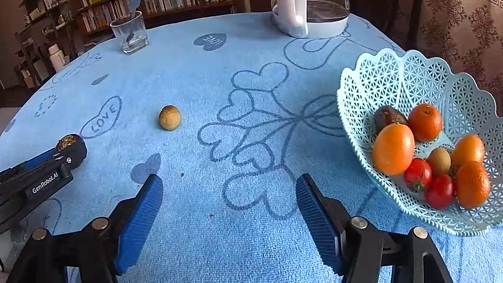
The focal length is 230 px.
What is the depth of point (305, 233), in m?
0.141
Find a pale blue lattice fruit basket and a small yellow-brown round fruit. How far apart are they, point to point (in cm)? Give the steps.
Pale blue lattice fruit basket: at (385, 77), depth ≈ 20.7 cm
Small yellow-brown round fruit: at (169, 118), depth ≈ 23.5 cm
Gap in the image plane ≈ 24.1 cm
Depth gap = 23.5 − 20.7 = 2.8 cm
Total distance = √(gap in the image plane² + depth gap²) = √(24.1² + 2.8²) = 24.3 cm
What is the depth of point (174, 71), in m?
0.337
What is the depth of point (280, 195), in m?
0.168
